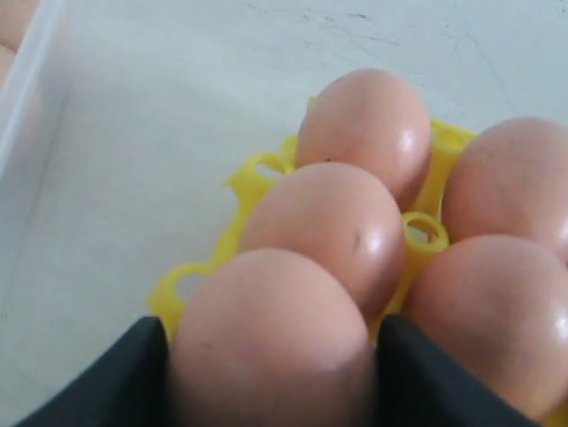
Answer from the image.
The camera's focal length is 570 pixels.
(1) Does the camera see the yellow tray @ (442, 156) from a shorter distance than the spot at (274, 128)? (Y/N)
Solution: Y.
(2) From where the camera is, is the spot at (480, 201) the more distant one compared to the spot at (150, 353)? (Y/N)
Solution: Y.
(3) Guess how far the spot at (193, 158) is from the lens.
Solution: Around 237mm.
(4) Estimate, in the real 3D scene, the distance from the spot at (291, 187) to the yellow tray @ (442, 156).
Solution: Around 56mm.
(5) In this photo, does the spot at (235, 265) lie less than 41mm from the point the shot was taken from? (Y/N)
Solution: N.
